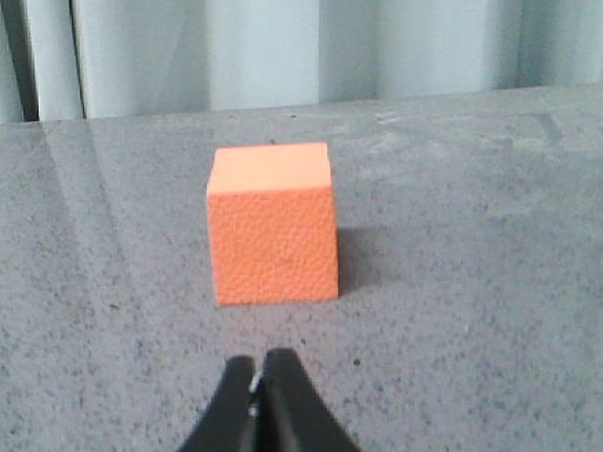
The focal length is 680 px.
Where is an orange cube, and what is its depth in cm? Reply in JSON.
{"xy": [271, 193], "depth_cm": 31.0}
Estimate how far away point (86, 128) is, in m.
0.644
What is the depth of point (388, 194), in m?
0.451
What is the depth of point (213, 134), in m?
0.605
